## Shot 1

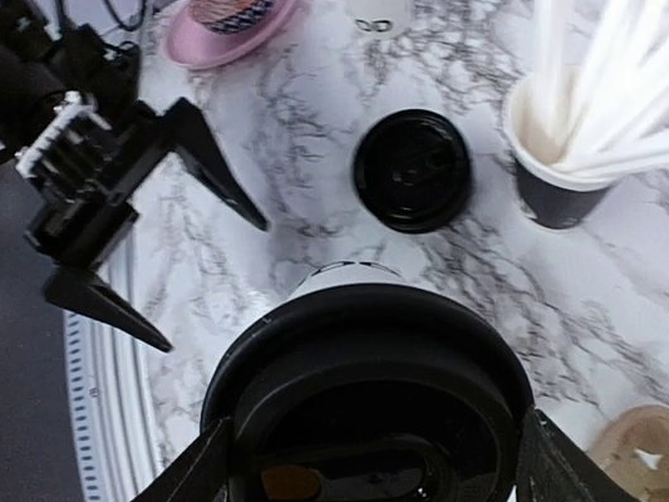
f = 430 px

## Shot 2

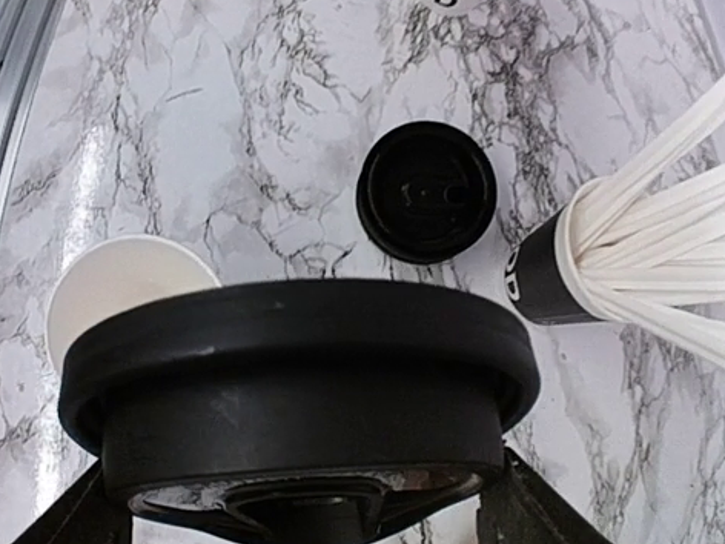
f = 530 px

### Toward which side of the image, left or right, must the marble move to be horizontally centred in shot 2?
Right.

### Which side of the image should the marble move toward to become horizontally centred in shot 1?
Left.

